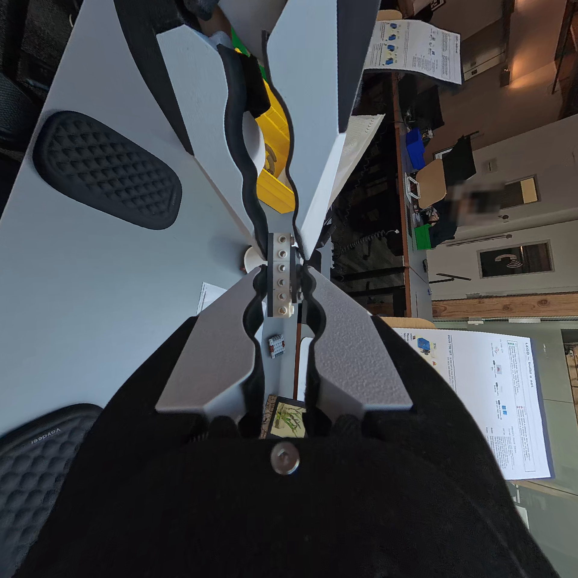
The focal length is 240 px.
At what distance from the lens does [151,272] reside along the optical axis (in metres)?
0.407

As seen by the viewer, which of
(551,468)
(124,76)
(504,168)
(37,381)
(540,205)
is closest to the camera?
(37,381)

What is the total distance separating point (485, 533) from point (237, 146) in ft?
0.463

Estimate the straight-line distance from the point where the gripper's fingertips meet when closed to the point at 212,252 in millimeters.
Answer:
391

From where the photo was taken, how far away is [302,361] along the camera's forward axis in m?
0.694

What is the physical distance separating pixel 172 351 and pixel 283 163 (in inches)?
29.46

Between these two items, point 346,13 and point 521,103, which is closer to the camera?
point 346,13

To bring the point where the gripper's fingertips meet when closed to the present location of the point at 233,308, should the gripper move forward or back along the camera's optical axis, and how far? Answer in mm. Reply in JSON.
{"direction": "back", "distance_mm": 54}

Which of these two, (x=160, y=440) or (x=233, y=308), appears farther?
(x=233, y=308)

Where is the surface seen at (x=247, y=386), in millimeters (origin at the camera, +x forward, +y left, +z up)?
(70, 12, -28)

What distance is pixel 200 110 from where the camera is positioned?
101 millimetres

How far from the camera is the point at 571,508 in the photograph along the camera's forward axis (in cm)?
262.8

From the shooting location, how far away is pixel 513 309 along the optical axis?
2.189m

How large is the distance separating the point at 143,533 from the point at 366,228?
2.920m

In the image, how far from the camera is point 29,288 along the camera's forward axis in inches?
11.68

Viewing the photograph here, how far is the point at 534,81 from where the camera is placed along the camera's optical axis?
4.297 m

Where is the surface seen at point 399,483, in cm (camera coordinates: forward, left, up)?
(4.6, -2.1, -3.7)

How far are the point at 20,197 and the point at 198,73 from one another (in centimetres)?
36.0

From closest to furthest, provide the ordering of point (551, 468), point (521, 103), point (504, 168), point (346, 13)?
point (346, 13), point (551, 468), point (504, 168), point (521, 103)

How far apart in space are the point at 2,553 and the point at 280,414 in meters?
0.400

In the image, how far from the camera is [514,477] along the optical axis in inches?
18.69

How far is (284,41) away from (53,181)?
15.25 inches

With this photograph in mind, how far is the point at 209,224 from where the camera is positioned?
1.661 ft

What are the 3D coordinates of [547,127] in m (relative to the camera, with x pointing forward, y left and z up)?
(3.806, -4.052, 2.535)

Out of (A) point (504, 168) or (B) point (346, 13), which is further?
(A) point (504, 168)

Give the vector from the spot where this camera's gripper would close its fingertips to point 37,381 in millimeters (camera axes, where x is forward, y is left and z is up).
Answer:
(141, 303, -125)

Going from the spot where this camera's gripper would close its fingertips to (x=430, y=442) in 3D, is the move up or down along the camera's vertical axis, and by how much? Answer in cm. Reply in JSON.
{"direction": "down", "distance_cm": 4.9}
